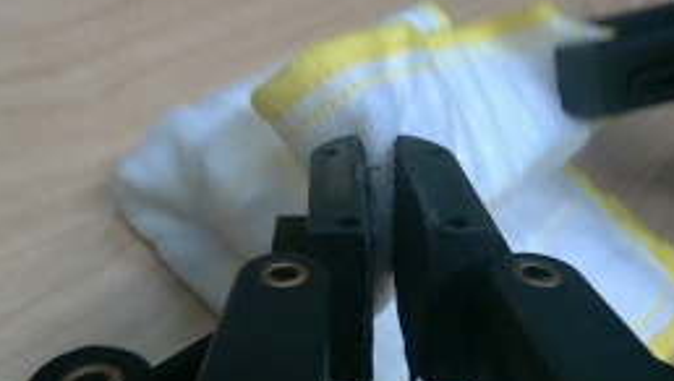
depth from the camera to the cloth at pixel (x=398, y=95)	12 centimeters
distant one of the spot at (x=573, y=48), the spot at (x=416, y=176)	The spot at (x=573, y=48)
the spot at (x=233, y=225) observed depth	13 centimeters
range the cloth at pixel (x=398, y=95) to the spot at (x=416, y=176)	3 centimeters
